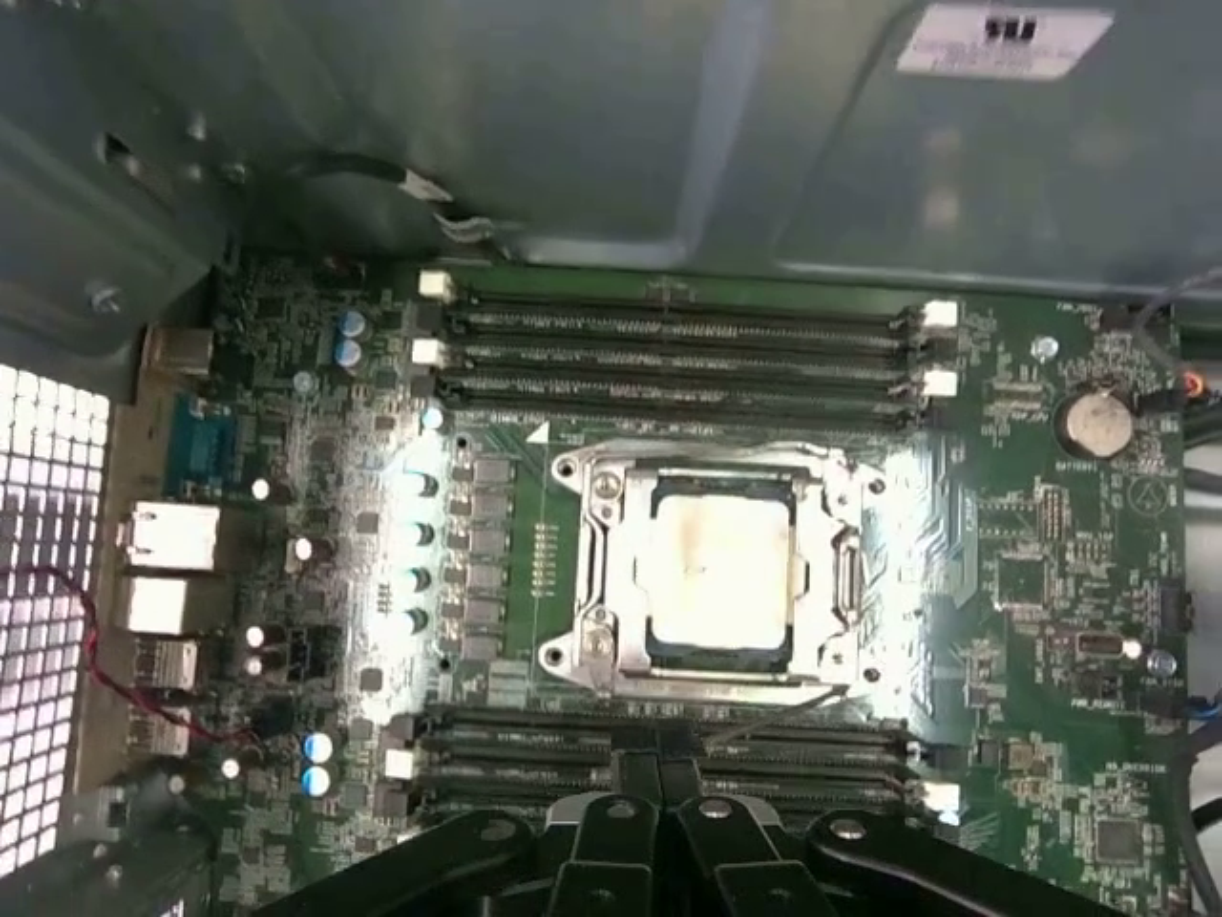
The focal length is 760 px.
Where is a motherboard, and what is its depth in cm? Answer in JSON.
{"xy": [545, 507], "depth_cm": 23.1}
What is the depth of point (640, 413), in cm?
23.2
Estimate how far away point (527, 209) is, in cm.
21.1
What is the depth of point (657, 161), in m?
0.18
